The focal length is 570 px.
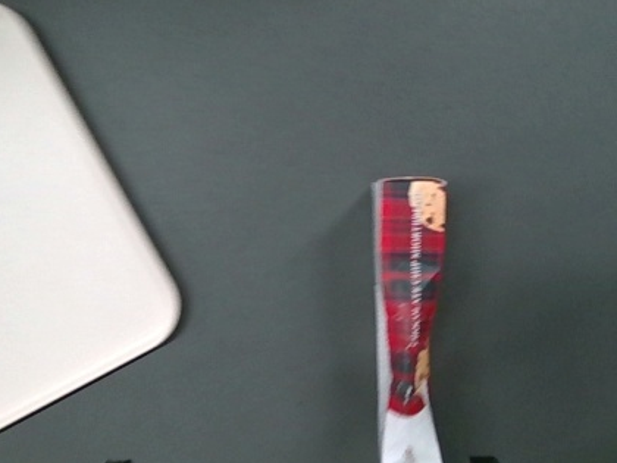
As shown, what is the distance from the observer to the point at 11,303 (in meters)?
0.461

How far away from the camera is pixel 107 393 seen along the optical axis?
457mm

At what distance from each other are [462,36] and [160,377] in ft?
1.144

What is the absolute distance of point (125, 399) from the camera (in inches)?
17.93

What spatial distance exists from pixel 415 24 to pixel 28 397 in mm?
419

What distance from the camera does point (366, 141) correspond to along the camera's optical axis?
0.432m

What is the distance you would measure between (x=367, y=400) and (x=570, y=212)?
0.701ft

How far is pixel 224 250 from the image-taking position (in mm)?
444

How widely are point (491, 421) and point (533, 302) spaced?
0.101 meters

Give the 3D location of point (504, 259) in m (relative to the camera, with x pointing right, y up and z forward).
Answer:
(0.150, -0.022, 0.429)

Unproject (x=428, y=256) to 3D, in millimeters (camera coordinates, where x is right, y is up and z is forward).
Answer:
(78, -17, 369)

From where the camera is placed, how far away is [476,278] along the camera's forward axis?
0.430 meters

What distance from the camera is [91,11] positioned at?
44.5 centimetres

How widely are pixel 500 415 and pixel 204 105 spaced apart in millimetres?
332

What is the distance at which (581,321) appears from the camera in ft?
1.407

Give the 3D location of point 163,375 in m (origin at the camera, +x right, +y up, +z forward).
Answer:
(-0.115, -0.115, 0.453)

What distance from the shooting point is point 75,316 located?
458 millimetres

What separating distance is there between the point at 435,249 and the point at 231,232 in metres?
0.160
